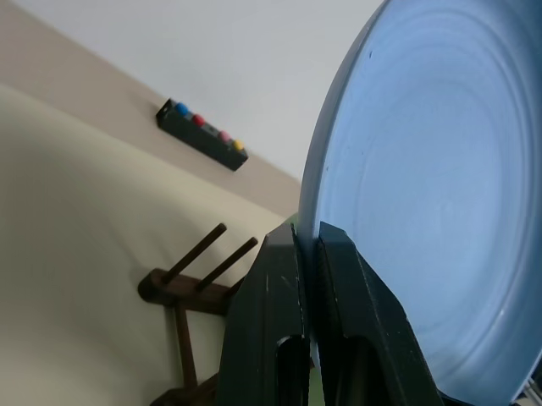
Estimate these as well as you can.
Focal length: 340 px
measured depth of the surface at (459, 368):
6.8 inches.
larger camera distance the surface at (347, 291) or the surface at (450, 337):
The surface at (450, 337).
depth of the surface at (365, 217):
4.9 inches.
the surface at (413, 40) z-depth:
4.9 inches.
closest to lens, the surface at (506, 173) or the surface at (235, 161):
The surface at (506, 173).
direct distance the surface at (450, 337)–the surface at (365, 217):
4.1 inches.
